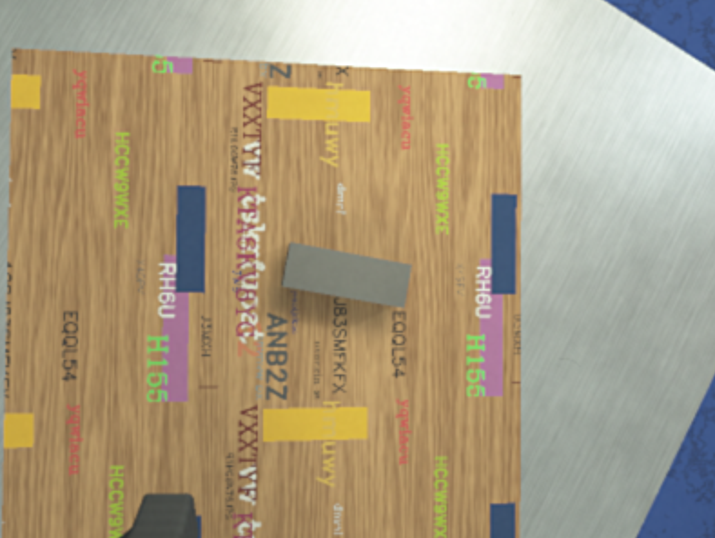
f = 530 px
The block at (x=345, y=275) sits 37.5 cm from the camera.
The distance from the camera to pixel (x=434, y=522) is 41.4 cm.
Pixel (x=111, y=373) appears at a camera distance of 37.1 cm.
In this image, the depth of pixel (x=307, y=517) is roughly 39.7 cm.
